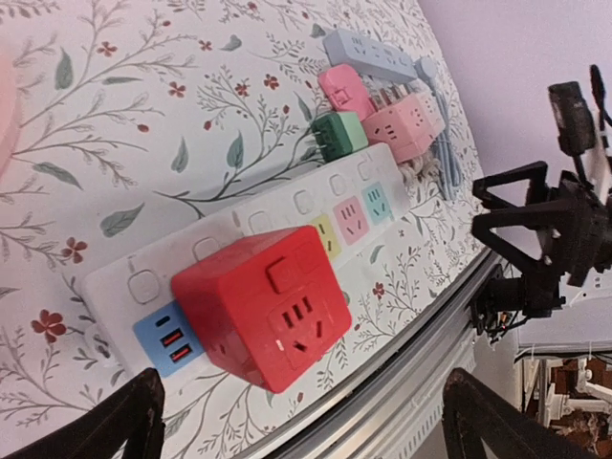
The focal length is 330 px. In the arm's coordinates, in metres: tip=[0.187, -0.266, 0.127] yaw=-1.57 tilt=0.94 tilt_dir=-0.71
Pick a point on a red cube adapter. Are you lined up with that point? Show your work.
Red cube adapter: at (264, 306)
Where the gripper would land if lowered straight down: (189, 350)
Offset right in the picture ≈ 0.009 m
Offset up in the picture ≈ 0.028 m
Picture right, in the arm's axes = (cos(yaw), sin(yaw)) = (cos(-1.57), sin(-1.57)) = (0.001, -1.000)
Picture up, in the arm's axes = (-sin(yaw), cos(yaw)) = (1.000, 0.001)
Move = offset right × picture right + offset up × picture up = 0.009 × (0.001, -1.000) + 0.028 × (1.000, 0.001) = (0.028, -0.009) m
Target = tip + move = (0.187, -0.266) + (0.028, -0.009) = (0.215, -0.275) m
Length of the move = √(0.028² + (-0.009)²) = 0.029 m
Lined up (within 0.02 m)? 0.029 ≥ 0.02, so no
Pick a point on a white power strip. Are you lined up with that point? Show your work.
White power strip: at (351, 198)
Where the gripper would land if lowered straight down: (189, 350)
Offset right in the picture ≈ 0.133 m
Offset up in the picture ≈ 0.114 m
Picture right, in the arm's axes = (cos(yaw), sin(yaw)) = (cos(-1.57), sin(-1.57)) = (0.001, -1.000)
Picture up, in the arm's axes = (-sin(yaw), cos(yaw)) = (1.000, 0.001)
Move = offset right × picture right + offset up × picture up = 0.133 × (0.001, -1.000) + 0.114 × (1.000, 0.001) = (0.114, -0.133) m
Target = tip + move = (0.187, -0.266) + (0.114, -0.133) = (0.301, -0.399) m
Length of the move = √(0.114² + (-0.133)²) = 0.175 m
Lined up (within 0.02 m)? 0.175 ≥ 0.02, so no
